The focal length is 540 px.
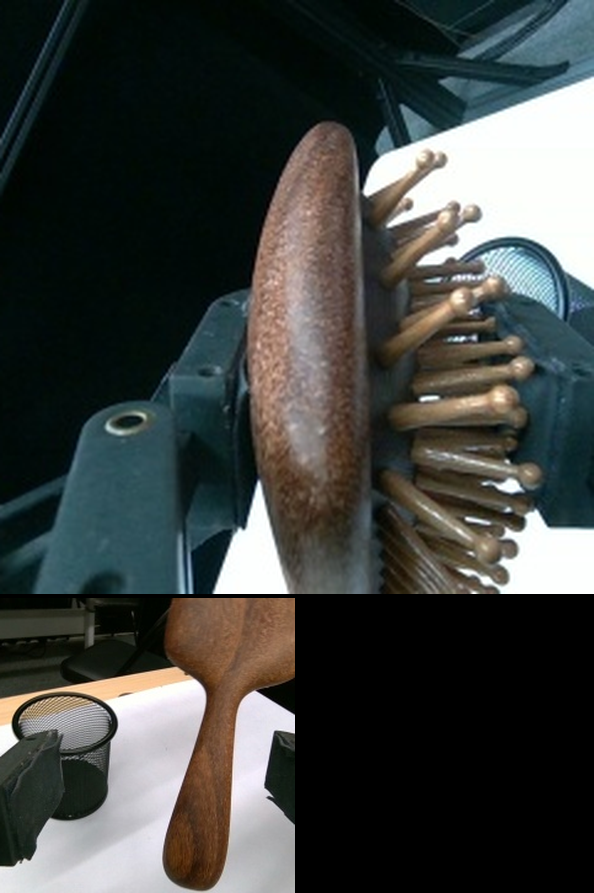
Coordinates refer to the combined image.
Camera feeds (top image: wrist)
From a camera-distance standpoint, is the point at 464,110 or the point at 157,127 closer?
the point at 157,127

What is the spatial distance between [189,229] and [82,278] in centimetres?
27.3

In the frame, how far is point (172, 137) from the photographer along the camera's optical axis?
128.7 centimetres

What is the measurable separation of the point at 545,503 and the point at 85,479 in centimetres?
6.3

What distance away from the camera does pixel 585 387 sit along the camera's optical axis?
0.231 ft

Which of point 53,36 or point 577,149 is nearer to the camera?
point 577,149

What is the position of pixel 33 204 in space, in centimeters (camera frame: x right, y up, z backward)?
(-53.3, 18.8, -111.9)

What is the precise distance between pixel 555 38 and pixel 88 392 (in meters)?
1.456

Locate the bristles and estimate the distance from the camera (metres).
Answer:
(436, 372), 0.088 metres

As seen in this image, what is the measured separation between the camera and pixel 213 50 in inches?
52.70

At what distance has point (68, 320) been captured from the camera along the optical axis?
1.173 meters

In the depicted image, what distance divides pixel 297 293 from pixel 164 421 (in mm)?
24

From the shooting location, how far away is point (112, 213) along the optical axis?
1.217 meters

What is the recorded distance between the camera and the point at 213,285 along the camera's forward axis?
1.362 metres

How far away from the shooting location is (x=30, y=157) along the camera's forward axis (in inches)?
43.77

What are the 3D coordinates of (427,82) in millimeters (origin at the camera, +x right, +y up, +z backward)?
(368, 606, -1497)

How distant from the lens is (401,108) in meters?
1.637

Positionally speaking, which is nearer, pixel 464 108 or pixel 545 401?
pixel 545 401
